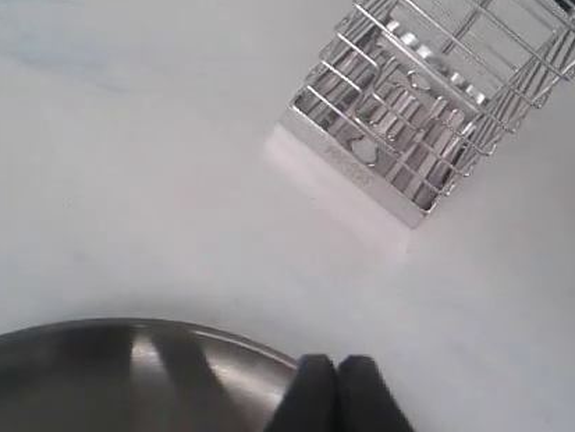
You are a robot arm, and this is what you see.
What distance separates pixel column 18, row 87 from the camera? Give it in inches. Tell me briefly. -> The distance between the lens and pixel column 18, row 87 is 12.6 inches.
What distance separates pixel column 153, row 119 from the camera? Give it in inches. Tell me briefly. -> The distance between the lens and pixel column 153, row 119 is 13.5 inches.
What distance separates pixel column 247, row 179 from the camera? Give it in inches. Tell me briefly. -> The distance between the lens and pixel column 247, row 179 is 13.7 inches.
